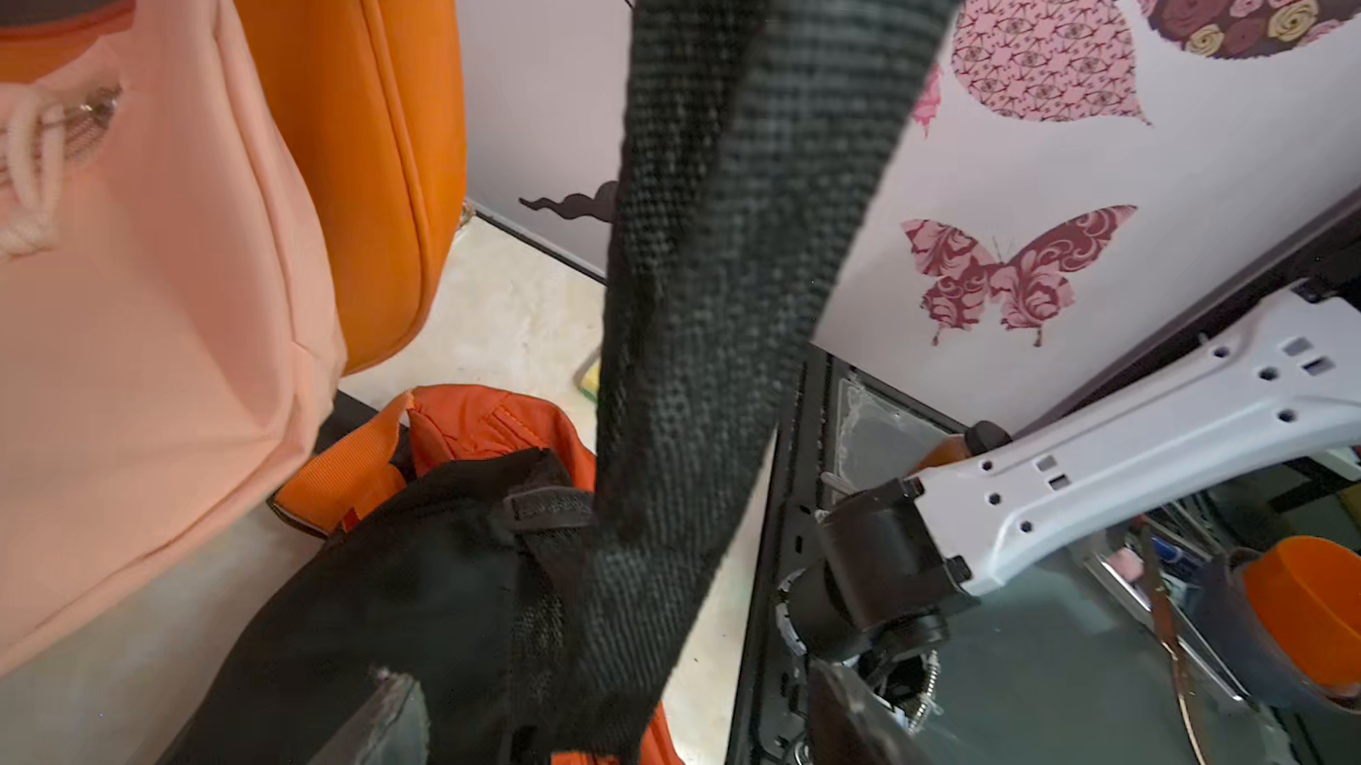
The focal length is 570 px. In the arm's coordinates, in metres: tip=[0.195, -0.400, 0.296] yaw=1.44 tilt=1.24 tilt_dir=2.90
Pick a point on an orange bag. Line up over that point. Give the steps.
Orange bag: pixel (358, 1)
Going straight down, the gripper lands at: (610, 709)
Offset right in the picture ≈ -0.087 m
Offset up in the picture ≈ 0.165 m
Picture right, in the arm's axes = (cos(yaw), sin(yaw)) = (cos(1.44), sin(1.44)) = (0.130, 0.991)
Picture up, in the arm's axes = (-sin(yaw), cos(yaw)) = (-0.991, 0.130)
Move = offset right · picture right + offset up · picture up = -0.087 · (0.130, 0.991) + 0.165 · (-0.991, 0.130) = (-0.175, -0.065) m
New position = tip + move = (0.195, -0.400) + (-0.175, -0.065) = (0.020, -0.465) m
Distance to move = √((-0.175)² + (-0.065)²) = 0.187 m
Lined up to begin with (within 0.02 m)? 0.187 ≥ 0.02, so no
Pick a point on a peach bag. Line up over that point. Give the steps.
Peach bag: pixel (70, 347)
Going straight down, the gripper lands at: (610, 709)
Offset right in the picture ≈ -0.133 m
Offset up in the picture ≈ 0.078 m
Picture right, in the arm's axes = (cos(yaw), sin(yaw)) = (cos(1.44), sin(1.44)) = (0.130, 0.991)
Picture up, in the arm's axes = (-sin(yaw), cos(yaw)) = (-0.991, 0.130)
Move = offset right · picture right + offset up · picture up = -0.133 · (0.130, 0.991) + 0.078 · (-0.991, 0.130) = (-0.095, -0.122) m
New position = tip + move = (0.195, -0.400) + (-0.095, -0.122) = (0.100, -0.522) m
Distance to move = √((-0.095)² + (-0.122)²) = 0.155 m
Lined up to begin with (within 0.02 m)? 0.155 ≥ 0.02, so no
